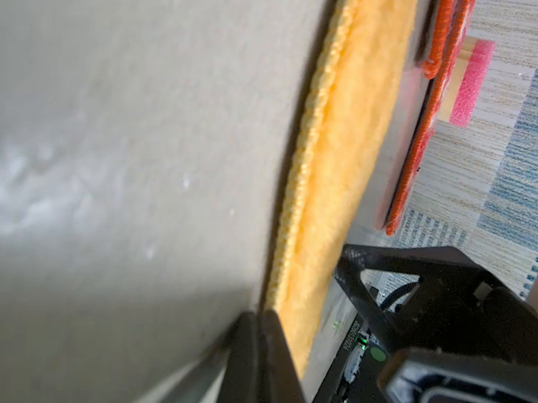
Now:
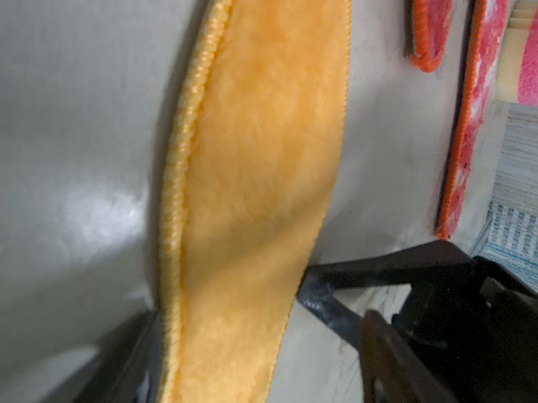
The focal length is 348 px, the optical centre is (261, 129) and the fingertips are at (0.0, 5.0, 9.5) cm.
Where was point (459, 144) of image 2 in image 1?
[416, 150]
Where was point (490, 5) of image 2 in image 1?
[461, 32]
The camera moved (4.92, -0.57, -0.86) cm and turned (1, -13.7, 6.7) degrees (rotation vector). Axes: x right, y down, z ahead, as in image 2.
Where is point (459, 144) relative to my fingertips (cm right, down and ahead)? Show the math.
Same point in image 1: (416, 150)
Lens distortion: small
With the camera's turn undone = (416, 150) rotated by (-1, 13.7, -6.7) degrees = (532, 133)
Parallax in x = 532 - 459 = 73 px
Pixels from centre = 532 - 261 = 271 px
Depth = (focal length * move right - pixels from centre * move ahead) / parallax = (348 * 4.92 - 271 * (-0.86)) / 73 = (1712.16 - (-233.06)) / 73 = 1945.22 / 73 = 26.6 cm
Right of the camera ≈ 15.3 cm
Down from the camera ≈ 1.1 cm
Offset = (right, down, depth) - fingertips = (15.3, 1.1, 26.6) - (0.0, 5.0, 9.5) = (15.3, -3.9, 17.1) cm
Between the fingers? no
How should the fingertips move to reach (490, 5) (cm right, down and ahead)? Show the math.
Same point in image 1: (461, 32)
Lens distortion: small
With the camera's turn undone = (461, 32) rotated by (-1, 13.7, -6.7) degrees = (574, -11)
Parallax in x = 574 - 490 = 84 px
Pixels from centre = 574 - 261 = 313 px
Depth = (focal length * move right - pixels from centre * move ahead) / parallax = (348 * 4.92 - 313 * (-0.86)) / 84 = (1712.16 - (-269.18)) / 84 = 1981.34 / 84 = 23.6 cm
Right of the camera ≈ 15.7 cm
Down from the camera ≈ -7.9 cm
Offset = (right, down, depth) - fingertips = (15.7, -7.9, 23.6) - (0.0, 5.0, 9.5) = (15.7, -12.9, 14.1) cm
Between the fingers? no
